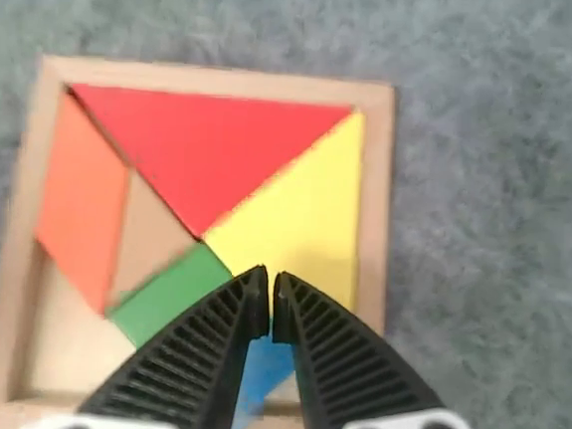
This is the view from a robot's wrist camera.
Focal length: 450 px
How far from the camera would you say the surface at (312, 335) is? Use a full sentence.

From the viewpoint of this photo, the surface at (312, 335) is 4.1 inches away.

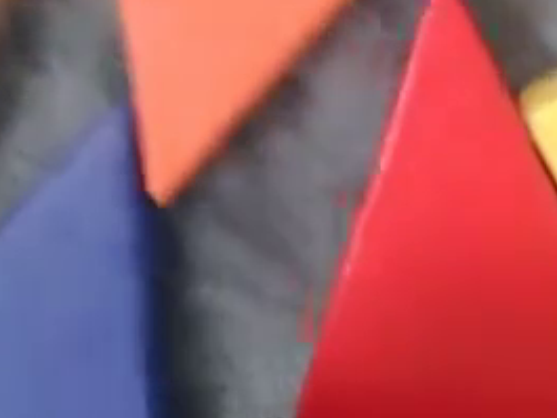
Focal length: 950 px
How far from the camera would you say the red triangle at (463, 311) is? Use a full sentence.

From the viewpoint of this photo, the red triangle at (463, 311) is 4.2 inches away.

